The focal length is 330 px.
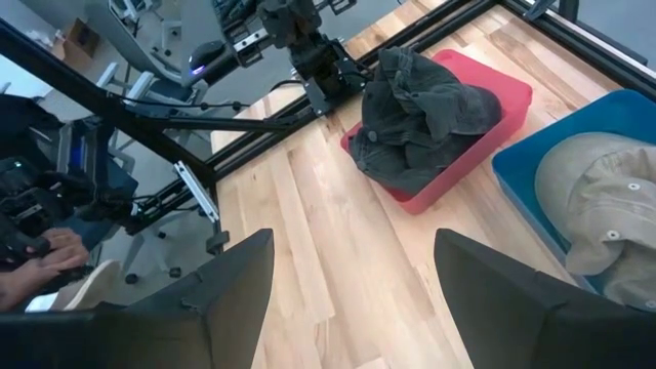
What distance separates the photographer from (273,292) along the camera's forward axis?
0.59 metres

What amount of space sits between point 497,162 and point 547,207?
8.3 centimetres

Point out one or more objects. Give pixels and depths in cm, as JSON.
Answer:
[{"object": "tan hat", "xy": [605, 205], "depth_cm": 31.1}, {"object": "dark hat", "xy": [425, 113], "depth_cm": 44.3}]

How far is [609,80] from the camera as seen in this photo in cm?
48.8

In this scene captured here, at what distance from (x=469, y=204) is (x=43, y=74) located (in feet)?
2.28

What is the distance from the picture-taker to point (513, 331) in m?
0.07

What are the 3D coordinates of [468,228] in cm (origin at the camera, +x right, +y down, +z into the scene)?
(21.1, 6.0, 48.6)

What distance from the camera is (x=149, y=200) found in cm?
86.1

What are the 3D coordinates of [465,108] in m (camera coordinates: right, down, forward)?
(0.205, -0.116, 0.483)

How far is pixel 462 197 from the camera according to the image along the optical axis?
0.51 metres

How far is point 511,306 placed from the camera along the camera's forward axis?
0.07m

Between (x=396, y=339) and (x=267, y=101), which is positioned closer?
(x=396, y=339)

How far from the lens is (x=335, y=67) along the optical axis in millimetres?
668

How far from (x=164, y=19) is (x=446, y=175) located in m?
4.16

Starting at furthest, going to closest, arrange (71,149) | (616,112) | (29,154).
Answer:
(29,154) → (71,149) → (616,112)

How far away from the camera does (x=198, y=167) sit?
766 mm

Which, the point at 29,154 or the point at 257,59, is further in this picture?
the point at 29,154

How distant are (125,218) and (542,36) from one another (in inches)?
38.61
